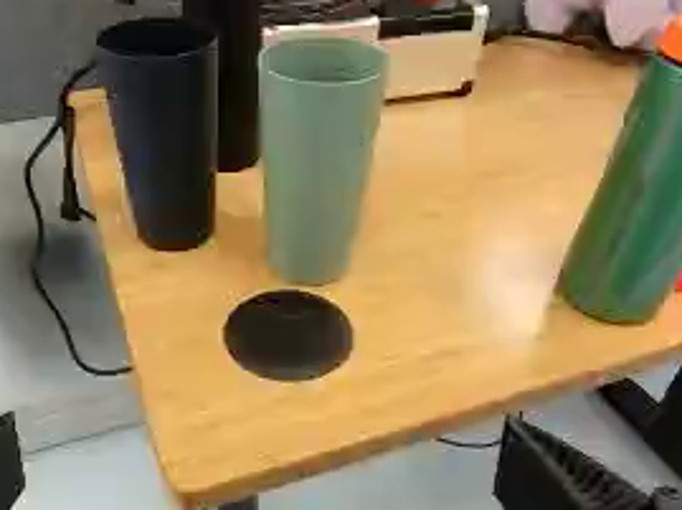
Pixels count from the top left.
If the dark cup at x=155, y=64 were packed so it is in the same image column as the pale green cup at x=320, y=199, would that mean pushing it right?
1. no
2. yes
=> 2
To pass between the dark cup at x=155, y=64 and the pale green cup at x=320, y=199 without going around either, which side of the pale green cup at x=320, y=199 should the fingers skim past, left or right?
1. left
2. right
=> 1
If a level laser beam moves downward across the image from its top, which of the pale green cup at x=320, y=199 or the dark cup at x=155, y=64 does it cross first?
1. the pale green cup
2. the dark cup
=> 2
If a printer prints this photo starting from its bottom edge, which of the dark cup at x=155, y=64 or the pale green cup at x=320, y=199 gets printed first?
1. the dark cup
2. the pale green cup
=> 2
